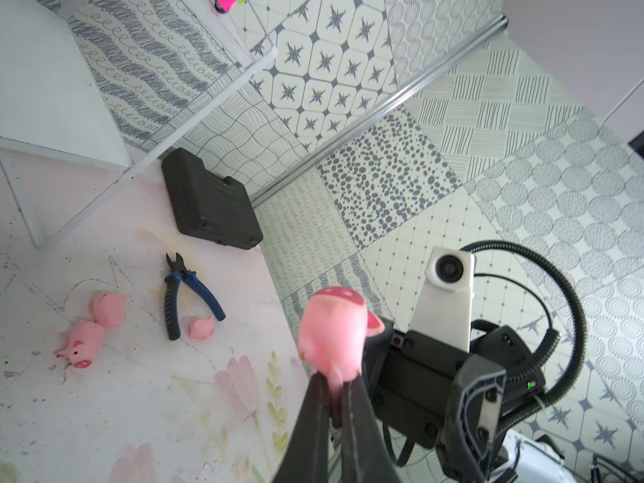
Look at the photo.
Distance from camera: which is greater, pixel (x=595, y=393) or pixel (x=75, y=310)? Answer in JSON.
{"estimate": "pixel (x=595, y=393)"}

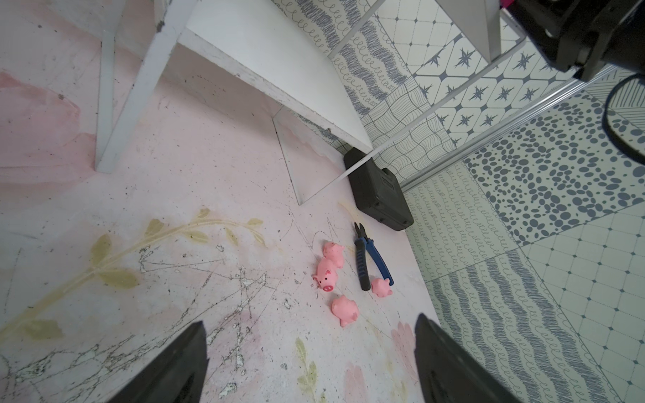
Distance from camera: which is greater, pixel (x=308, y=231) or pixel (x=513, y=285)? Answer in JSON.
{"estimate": "pixel (x=513, y=285)"}

